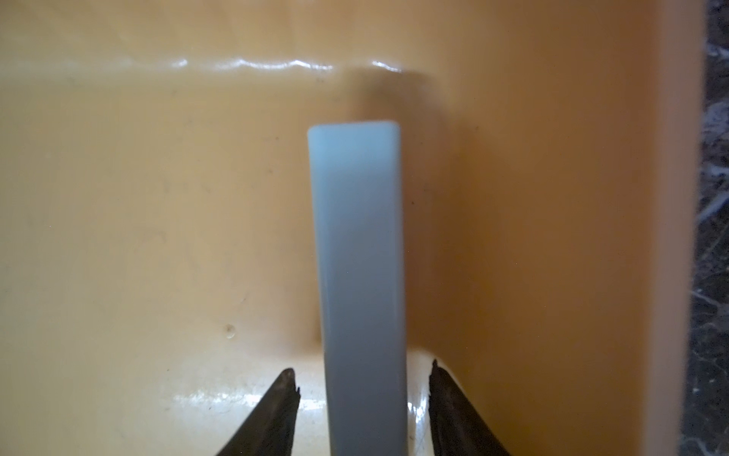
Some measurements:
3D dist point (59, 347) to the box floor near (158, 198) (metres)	0.08
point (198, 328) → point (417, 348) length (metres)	0.10
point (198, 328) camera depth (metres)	0.11
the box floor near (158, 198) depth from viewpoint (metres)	0.11
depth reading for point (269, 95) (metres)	0.10
